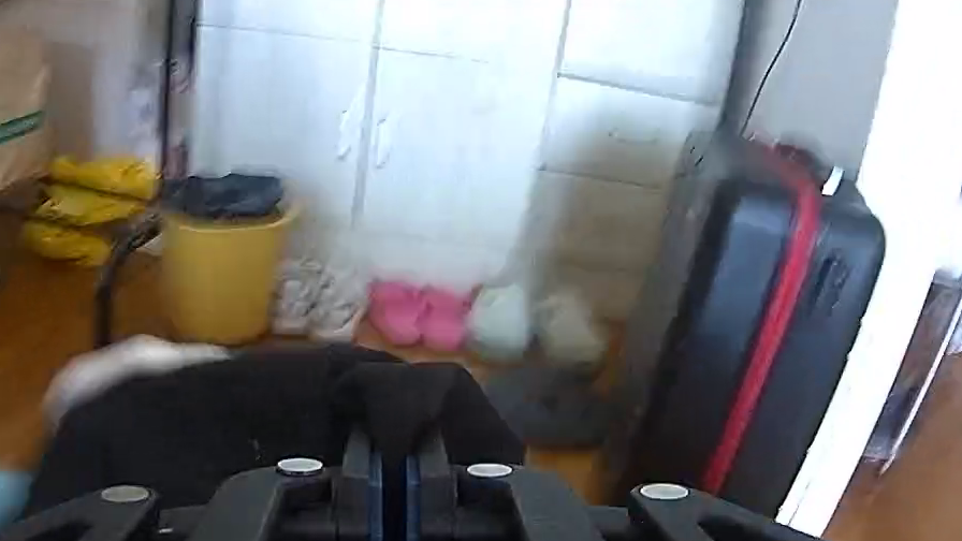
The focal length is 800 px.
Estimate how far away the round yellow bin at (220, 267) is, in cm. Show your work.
Physical size ~ 20.2 cm
Edge pixels: (162, 275), (276, 275)
Size in the image = 276 - 162 = 114 px
Distance = focal length * physical size / size in the image = 800 * 20.2 / 114 = 141.8 cm
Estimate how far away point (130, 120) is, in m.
1.663
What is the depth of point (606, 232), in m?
1.616
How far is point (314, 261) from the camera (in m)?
1.565
